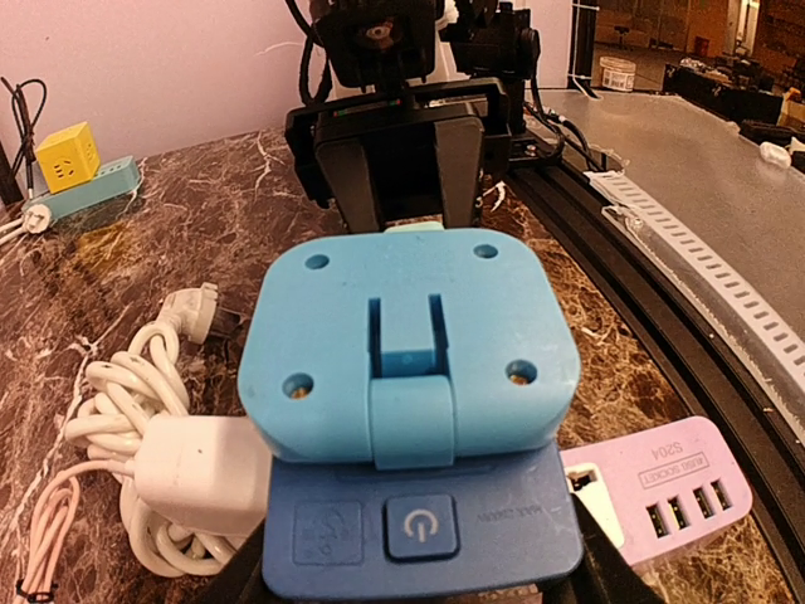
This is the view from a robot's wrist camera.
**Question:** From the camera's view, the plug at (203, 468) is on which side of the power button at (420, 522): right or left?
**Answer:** left

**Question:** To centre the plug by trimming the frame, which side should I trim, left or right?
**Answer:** right

